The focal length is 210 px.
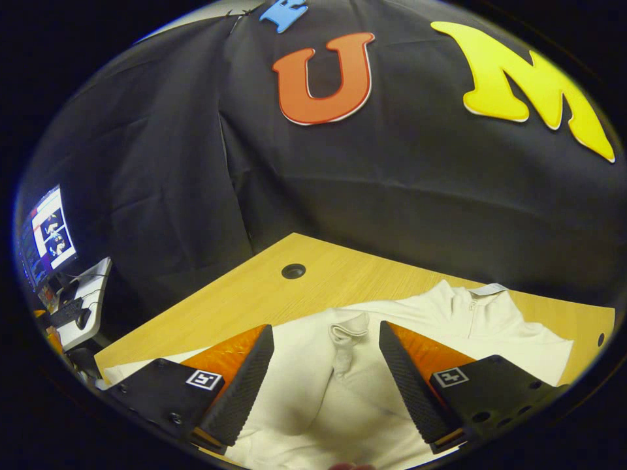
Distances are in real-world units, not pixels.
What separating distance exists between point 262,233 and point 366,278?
1.676 ft

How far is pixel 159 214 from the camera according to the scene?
0.622m

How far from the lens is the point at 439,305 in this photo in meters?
0.295

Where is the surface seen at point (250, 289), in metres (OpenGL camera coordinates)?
(-0.138, -0.133, -0.427)

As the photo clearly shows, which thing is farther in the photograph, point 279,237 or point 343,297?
point 279,237

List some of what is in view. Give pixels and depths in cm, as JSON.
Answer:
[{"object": "cuff", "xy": [348, 326], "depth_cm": 25.3}]

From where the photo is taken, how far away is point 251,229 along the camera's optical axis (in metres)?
0.845

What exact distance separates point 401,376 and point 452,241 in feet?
1.179

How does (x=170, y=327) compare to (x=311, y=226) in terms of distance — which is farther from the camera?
(x=311, y=226)

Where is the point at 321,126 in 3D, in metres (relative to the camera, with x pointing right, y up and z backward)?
(0.015, 0.284, -0.428)

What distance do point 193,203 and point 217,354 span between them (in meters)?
0.721

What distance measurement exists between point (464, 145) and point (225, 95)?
769 mm

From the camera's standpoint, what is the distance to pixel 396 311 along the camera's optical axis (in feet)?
1.007

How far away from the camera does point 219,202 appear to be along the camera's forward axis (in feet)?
2.341

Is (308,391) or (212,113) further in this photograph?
(212,113)

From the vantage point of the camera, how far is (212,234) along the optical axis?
74.4 centimetres

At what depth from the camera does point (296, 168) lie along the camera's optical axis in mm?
535

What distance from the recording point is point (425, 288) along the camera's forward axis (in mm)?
356
